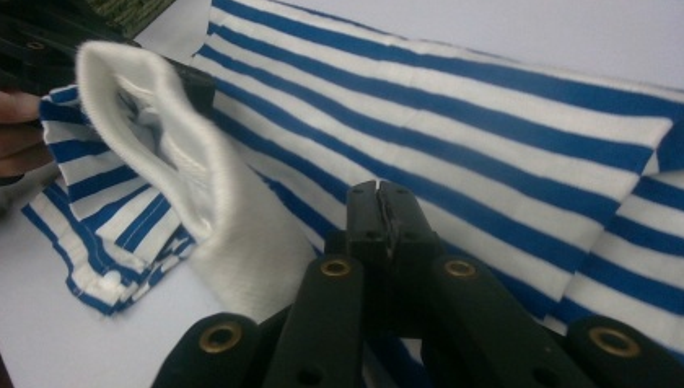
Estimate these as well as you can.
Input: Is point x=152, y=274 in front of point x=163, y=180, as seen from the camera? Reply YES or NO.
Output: NO
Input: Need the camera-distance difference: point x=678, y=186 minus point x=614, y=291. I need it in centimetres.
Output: 2.2 centimeters
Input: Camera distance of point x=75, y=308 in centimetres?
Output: 18.6 centimeters
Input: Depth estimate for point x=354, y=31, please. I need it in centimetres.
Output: 19.4 centimeters
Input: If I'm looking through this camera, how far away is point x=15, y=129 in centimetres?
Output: 18.6 centimeters
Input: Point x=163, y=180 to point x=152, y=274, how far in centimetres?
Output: 6.8 centimeters
